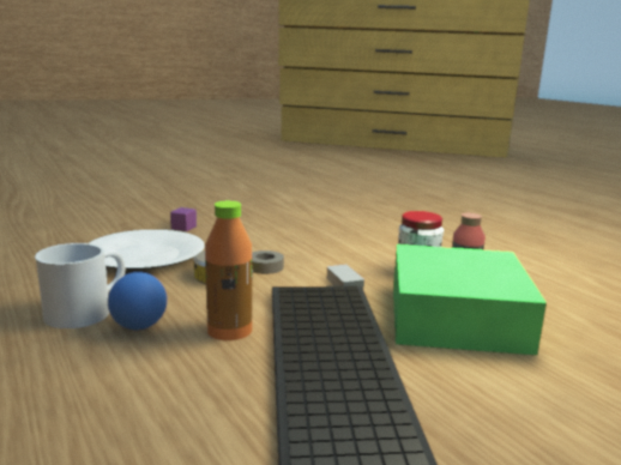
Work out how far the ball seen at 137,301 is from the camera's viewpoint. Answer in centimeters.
Approximately 67.0 cm

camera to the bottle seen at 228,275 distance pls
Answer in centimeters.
Approximately 65.9 cm

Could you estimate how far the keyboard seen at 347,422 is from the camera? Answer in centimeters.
Approximately 50.9 cm

